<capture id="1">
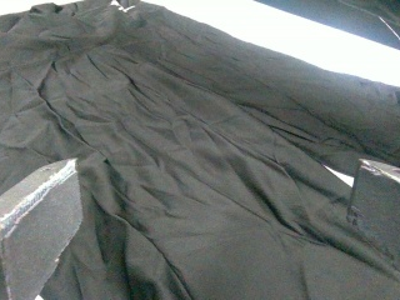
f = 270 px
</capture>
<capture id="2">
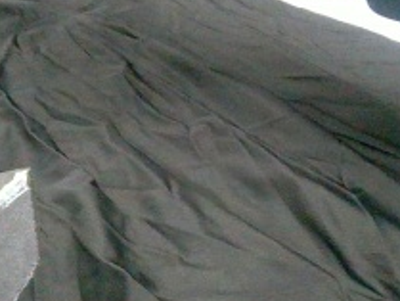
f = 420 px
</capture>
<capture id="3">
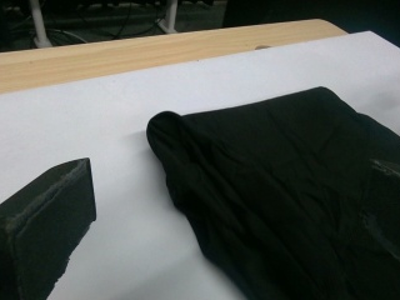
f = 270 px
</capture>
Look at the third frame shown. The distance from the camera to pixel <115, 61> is 12 inches.
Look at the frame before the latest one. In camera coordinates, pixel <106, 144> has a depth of 8 inches.
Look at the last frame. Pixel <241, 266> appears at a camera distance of 6 inches.
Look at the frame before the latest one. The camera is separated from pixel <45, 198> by 7 inches.
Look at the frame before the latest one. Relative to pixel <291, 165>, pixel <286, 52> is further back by 4 inches.
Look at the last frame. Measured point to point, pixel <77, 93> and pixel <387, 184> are 9 inches apart.
